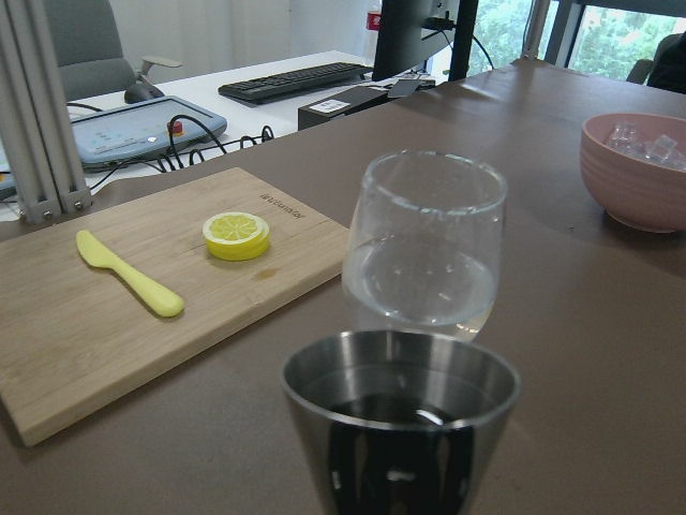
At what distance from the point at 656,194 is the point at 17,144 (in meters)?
0.649

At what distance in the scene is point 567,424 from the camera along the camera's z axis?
13.95 inches

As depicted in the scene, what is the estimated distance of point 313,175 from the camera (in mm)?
670

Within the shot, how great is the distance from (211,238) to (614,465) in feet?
1.197

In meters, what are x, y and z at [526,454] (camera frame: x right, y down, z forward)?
(0.123, 0.130, 0.333)

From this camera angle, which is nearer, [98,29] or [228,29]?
[98,29]

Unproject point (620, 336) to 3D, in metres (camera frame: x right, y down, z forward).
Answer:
(0.241, 0.066, 0.434)

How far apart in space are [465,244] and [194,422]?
0.237 metres

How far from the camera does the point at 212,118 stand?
1035 millimetres

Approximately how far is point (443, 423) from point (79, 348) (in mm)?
289

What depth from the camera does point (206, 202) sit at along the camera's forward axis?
1.850 feet

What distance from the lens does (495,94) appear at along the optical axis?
1020 millimetres

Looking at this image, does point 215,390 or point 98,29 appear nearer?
point 215,390

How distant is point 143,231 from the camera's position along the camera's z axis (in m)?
0.506

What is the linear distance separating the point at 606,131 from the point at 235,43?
2308 mm

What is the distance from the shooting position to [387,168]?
23.9 cm

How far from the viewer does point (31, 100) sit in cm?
48.0

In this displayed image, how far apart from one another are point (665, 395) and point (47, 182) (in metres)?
0.601

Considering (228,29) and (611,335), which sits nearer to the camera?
(611,335)

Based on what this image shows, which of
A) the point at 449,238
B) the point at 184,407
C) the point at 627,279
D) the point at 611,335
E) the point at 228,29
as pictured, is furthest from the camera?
the point at 228,29

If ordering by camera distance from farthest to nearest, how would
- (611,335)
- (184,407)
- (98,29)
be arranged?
1. (98,29)
2. (611,335)
3. (184,407)

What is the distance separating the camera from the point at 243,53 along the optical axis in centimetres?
254.1

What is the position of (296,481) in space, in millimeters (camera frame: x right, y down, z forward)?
(-29, 138, 311)
